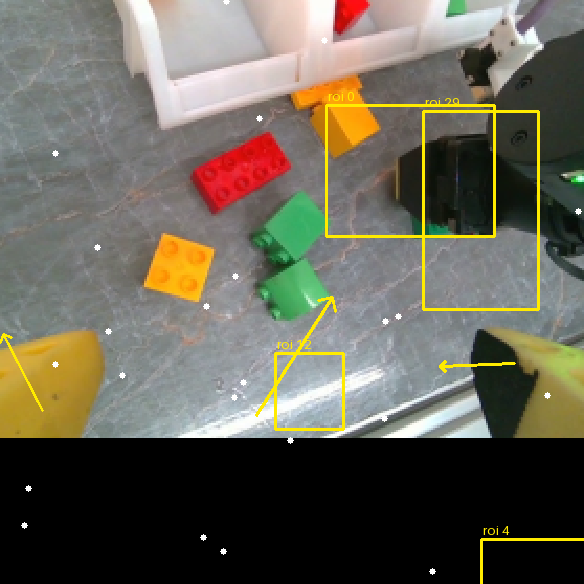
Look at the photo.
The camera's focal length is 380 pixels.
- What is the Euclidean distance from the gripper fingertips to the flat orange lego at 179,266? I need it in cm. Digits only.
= 13.4
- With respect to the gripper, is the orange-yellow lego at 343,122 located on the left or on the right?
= right
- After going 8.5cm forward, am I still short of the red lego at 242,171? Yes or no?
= yes
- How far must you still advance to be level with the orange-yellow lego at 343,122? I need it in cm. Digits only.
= 21.7
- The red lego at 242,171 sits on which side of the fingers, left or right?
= left
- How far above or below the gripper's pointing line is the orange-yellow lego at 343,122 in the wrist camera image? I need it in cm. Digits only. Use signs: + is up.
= 0.5
